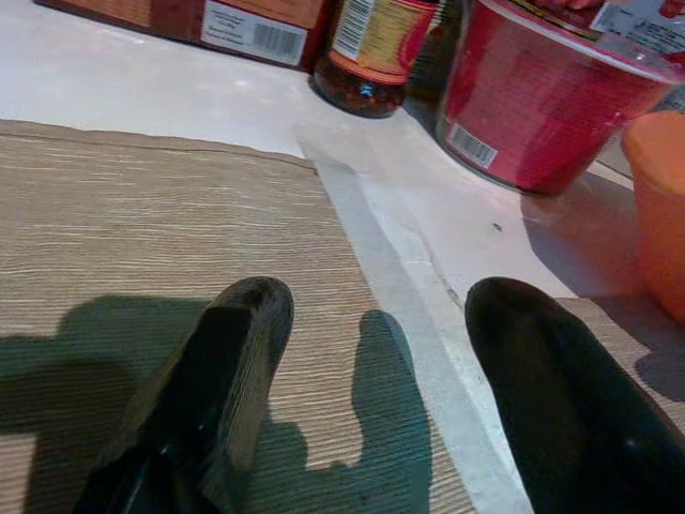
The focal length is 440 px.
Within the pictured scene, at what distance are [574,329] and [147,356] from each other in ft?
0.336

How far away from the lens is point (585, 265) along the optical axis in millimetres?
229

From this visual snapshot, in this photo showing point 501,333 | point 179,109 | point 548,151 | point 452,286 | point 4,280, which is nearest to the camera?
point 501,333

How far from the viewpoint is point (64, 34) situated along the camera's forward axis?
0.776 feet

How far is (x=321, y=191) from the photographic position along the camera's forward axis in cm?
19.8

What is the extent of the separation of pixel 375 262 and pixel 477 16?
15.8cm

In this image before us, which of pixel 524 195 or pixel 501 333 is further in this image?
pixel 524 195

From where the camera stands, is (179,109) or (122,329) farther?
(179,109)

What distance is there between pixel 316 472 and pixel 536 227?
0.193m

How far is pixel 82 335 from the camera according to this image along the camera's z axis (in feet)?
0.375

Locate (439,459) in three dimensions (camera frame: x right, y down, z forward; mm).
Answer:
(26, 56, 121)

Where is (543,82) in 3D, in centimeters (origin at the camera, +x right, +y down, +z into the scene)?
(10.2, -9.1, 22.3)

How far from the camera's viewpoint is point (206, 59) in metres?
0.268

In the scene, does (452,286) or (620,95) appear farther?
(620,95)

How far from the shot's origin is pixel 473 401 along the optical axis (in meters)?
0.140

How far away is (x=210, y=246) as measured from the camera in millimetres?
151

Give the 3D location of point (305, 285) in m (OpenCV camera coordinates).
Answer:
(-0.014, 0.009, 0.152)

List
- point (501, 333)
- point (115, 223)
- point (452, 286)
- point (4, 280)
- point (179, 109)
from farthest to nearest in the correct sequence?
point (179, 109) → point (452, 286) → point (115, 223) → point (4, 280) → point (501, 333)

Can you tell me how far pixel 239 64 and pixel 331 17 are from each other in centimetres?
6.6

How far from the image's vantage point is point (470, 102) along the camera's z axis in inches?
10.02

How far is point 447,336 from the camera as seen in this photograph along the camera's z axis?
0.516 ft

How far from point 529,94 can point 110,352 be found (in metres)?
0.227
